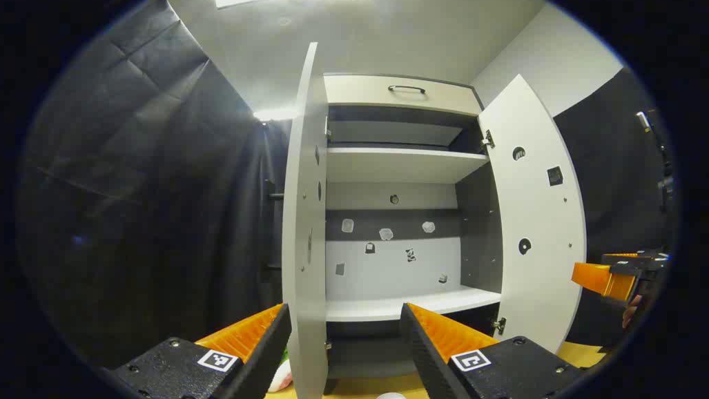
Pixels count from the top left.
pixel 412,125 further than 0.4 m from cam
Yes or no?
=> yes
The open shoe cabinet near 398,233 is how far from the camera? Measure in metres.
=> 0.71
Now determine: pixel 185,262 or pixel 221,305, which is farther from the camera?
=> pixel 221,305
